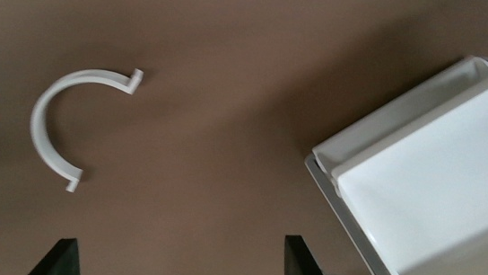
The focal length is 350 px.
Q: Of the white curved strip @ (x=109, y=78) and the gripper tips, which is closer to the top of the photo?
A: the white curved strip @ (x=109, y=78)
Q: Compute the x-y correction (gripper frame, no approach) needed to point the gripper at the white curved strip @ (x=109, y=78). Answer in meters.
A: left: 0.106 and up: 0.079
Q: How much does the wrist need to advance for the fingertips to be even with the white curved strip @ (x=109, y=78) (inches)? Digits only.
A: 10.4
